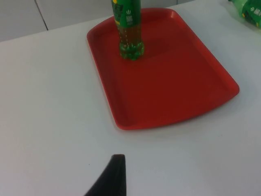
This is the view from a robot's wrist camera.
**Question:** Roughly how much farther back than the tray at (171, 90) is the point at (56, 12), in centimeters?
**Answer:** 15.4

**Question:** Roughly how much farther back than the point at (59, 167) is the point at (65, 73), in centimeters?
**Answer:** 15.3

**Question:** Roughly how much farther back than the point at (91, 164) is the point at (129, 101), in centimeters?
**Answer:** 7.9

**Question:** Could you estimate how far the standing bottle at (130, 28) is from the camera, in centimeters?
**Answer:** 52.6

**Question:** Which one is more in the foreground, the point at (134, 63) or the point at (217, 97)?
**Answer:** point at (217, 97)

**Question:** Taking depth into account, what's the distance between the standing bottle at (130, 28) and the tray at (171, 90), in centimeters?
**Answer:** 15.6

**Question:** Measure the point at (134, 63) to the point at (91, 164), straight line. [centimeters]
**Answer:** 26.3

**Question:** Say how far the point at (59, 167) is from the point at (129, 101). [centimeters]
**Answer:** 18.5

